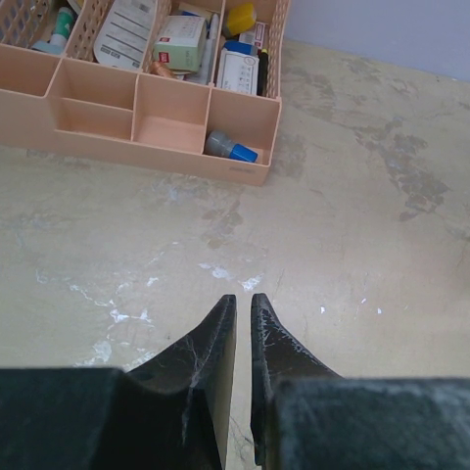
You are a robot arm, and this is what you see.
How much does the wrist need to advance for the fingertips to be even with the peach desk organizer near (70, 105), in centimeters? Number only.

31.1

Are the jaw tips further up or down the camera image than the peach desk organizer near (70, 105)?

down

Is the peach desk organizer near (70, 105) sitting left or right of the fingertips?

left

